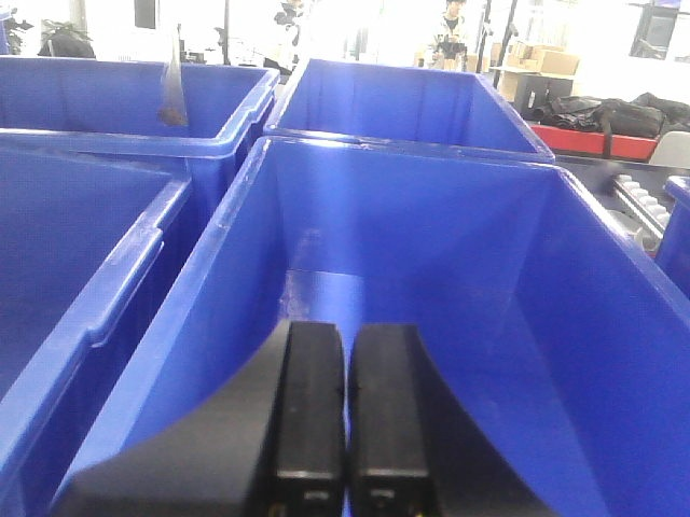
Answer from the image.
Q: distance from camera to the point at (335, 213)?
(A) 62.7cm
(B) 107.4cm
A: A
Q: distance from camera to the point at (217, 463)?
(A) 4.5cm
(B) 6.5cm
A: B
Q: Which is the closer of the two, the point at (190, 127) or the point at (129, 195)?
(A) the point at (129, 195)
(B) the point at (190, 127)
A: A
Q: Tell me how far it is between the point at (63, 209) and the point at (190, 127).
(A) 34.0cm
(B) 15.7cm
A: A
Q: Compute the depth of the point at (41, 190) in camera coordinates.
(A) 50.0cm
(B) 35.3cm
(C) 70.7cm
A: A
